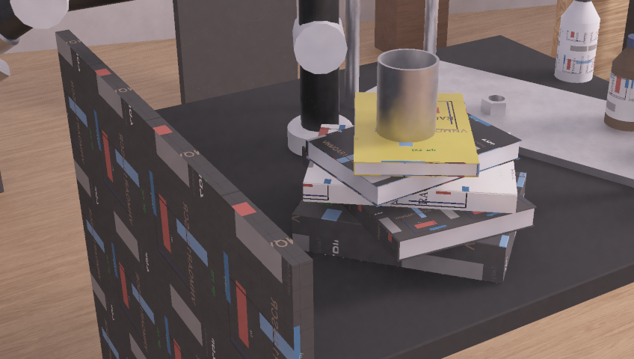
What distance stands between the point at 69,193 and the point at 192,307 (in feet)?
5.014

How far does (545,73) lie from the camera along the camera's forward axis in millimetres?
1556

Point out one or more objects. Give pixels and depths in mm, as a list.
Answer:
- book (419,156): 978 mm

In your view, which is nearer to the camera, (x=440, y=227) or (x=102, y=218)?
(x=440, y=227)

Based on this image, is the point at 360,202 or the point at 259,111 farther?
the point at 259,111

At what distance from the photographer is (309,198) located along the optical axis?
1.021 m

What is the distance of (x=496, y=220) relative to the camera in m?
0.995

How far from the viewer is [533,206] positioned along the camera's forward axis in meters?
1.008

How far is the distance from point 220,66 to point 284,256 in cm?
203.1

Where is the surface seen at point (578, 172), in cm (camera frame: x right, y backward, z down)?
(34.8, -123.6, -0.9)

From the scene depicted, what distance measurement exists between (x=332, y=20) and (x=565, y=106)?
417mm

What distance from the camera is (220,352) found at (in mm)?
1003

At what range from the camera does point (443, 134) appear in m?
1.027

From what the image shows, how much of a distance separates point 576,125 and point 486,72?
232 millimetres

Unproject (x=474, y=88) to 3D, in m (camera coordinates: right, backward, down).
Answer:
(0.249, -1.470, -0.144)

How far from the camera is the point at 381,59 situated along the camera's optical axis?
101.1cm

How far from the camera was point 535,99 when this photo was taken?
1428 mm

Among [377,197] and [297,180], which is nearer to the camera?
[377,197]
